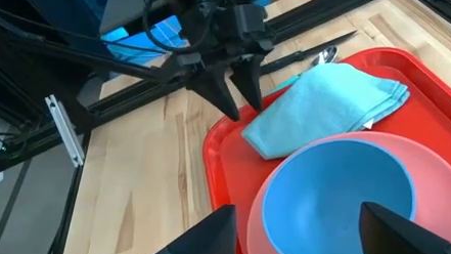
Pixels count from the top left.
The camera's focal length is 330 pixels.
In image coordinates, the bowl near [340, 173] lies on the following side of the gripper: right.
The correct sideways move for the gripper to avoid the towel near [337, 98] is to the left.
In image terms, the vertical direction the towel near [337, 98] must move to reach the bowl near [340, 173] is down.
